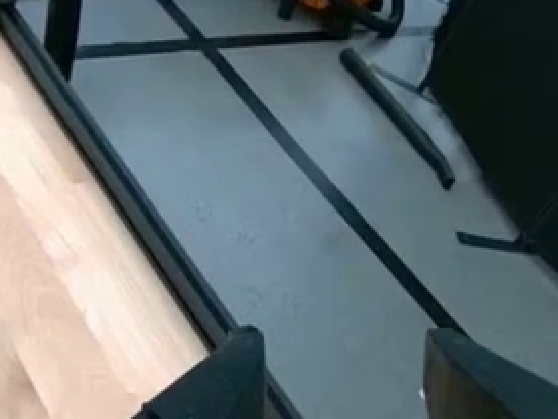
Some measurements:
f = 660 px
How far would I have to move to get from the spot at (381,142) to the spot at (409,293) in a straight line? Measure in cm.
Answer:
66.6
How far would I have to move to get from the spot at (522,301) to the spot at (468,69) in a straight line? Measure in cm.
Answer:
95.9
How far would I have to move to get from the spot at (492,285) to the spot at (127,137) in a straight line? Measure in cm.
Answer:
113.2
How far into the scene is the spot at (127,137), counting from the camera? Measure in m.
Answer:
1.805
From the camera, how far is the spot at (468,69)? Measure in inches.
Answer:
96.1
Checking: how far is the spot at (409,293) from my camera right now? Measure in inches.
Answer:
69.2
